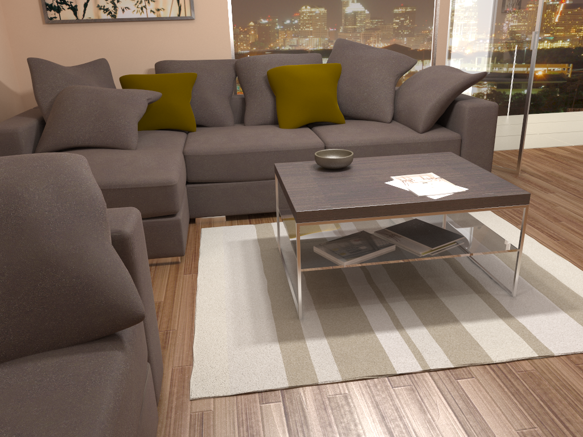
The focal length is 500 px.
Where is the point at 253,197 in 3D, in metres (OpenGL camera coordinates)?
(-0.27, 0.15, -3.63)

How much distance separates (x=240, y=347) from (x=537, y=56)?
27.3ft

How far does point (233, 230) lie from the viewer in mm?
3513

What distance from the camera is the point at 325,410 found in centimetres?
185

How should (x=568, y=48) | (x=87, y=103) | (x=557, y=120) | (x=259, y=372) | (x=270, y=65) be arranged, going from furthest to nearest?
(x=568, y=48) > (x=557, y=120) > (x=270, y=65) > (x=87, y=103) > (x=259, y=372)

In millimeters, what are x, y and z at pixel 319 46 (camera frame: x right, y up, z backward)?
(267, 1624, -4776)

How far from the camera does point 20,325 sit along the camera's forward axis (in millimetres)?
1252

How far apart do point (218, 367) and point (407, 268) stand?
129cm

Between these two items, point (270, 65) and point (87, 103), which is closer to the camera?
point (87, 103)

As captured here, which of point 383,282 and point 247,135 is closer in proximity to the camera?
point 383,282

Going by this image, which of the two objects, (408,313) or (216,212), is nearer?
(408,313)

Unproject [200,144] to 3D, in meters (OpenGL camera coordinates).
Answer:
(-0.64, 0.52, -3.56)

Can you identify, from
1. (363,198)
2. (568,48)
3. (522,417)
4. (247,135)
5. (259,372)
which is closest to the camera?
(522,417)

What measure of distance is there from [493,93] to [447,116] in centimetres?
99

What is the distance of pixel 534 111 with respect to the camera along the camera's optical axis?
8.80 m

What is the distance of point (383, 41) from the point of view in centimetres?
484

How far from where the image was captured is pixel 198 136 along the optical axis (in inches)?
151

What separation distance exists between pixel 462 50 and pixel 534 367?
3569 millimetres

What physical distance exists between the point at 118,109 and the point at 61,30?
1.56 meters

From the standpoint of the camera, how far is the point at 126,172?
2924 mm

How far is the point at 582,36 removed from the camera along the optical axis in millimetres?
8245

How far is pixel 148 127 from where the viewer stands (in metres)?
4.01

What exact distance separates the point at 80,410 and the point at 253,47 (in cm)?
411
